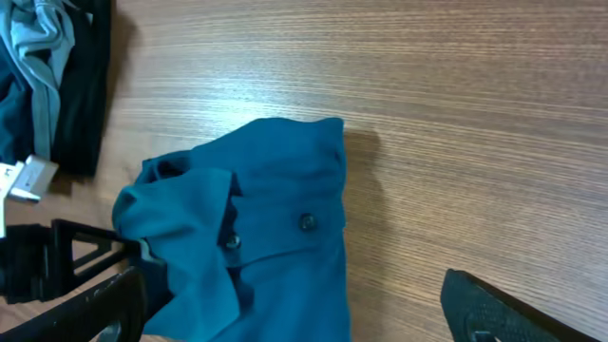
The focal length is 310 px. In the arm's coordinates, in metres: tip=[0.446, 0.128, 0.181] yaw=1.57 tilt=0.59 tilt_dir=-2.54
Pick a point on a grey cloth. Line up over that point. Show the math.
Grey cloth: at (36, 29)
Where the gripper would land: (378, 219)
Gap right in the picture ≈ -0.364 m
Gap up in the picture ≈ 0.203 m
Picture right, in the arm's axes = (cos(yaw), sin(yaw)) = (cos(1.57), sin(1.57)) = (0.001, 1.000)
Picture up, in the arm's axes = (-sin(yaw), cos(yaw)) = (-1.000, 0.001)
Move = gap right × picture right + gap up × picture up = -0.364 × (0.001, 1.000) + 0.203 × (-1.000, 0.001) = (-0.203, -0.364) m
Goal = tip + move = (0.446, 0.128) + (-0.203, -0.364) = (0.243, -0.236) m
Length of the move = √((-0.203)² + (-0.364)²) = 0.417 m
Lined up to begin with (within 0.02 m)? 0.417 ≥ 0.02, so no
